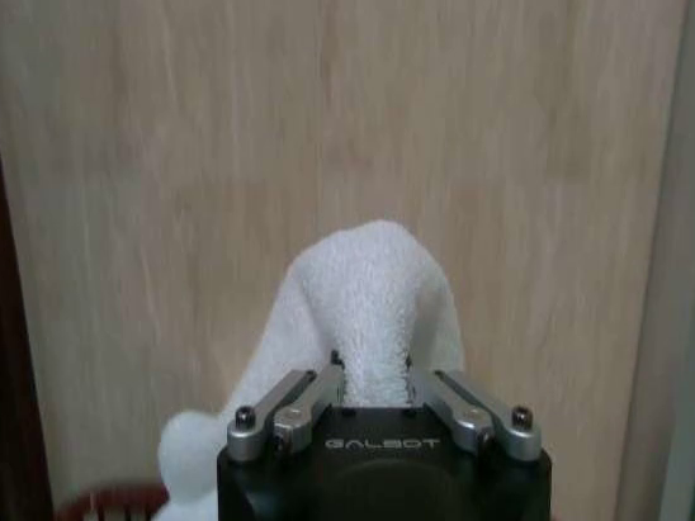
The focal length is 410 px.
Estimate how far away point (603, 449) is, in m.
0.34
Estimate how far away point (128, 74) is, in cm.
29.6
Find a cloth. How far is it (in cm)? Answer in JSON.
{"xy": [363, 303], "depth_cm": 19.0}
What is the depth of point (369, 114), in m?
0.30
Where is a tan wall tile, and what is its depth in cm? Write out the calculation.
Position in the image: (317, 104)
Edges: (13, 219), (669, 219)
Size in the image = 669 - 13 = 656 px
Real size: about 49.9 cm
Distance = focal length * real size / size in the image = 410 * 49.9 / 656 = 31.2 cm
